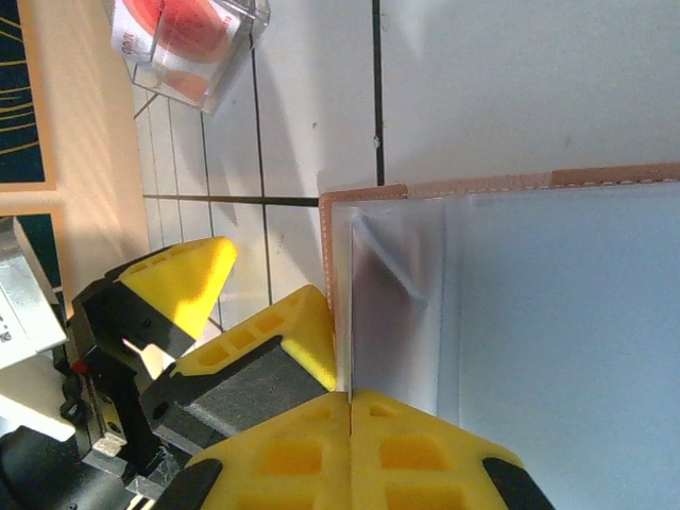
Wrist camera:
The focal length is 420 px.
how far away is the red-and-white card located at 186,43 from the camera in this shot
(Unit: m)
0.215 m
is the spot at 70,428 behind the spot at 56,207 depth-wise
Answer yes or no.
no
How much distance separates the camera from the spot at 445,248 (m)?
0.114 m
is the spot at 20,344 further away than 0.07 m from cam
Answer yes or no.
yes
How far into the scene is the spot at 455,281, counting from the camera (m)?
0.112 m
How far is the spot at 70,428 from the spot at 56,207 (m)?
0.534 m
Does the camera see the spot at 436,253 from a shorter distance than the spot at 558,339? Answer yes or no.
no
